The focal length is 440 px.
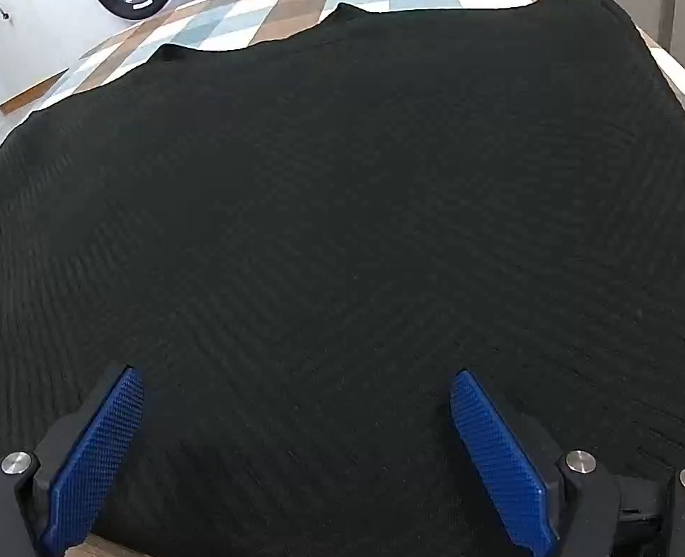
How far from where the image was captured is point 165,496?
0.110 metres

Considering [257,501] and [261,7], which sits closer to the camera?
[257,501]

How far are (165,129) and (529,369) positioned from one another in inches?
9.18

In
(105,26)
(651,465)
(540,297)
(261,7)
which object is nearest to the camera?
(651,465)

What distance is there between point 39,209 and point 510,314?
0.864ft

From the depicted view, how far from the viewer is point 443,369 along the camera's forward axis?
0.125 meters

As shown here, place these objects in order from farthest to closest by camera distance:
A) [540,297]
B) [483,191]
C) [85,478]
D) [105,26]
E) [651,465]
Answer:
[105,26]
[483,191]
[540,297]
[651,465]
[85,478]

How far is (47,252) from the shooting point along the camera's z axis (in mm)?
193

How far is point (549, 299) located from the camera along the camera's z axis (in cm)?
13.0

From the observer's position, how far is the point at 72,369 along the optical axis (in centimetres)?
14.5

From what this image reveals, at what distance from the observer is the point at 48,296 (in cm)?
17.2

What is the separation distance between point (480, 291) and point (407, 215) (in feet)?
0.140

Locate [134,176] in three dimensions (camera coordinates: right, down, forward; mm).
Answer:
(-112, -55, 216)

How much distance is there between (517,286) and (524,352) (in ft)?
0.079

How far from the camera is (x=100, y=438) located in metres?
0.080

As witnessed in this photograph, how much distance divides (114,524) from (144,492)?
0.017 metres

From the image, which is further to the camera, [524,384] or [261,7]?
[261,7]

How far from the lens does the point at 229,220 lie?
0.180m

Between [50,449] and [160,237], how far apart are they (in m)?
0.129

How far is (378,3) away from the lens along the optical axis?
1.167ft

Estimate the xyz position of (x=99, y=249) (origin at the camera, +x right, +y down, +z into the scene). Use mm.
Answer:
(-114, -13, 184)

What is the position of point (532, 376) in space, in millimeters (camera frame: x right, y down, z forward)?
(55, 28, 117)

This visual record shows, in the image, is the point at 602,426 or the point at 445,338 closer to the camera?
the point at 602,426
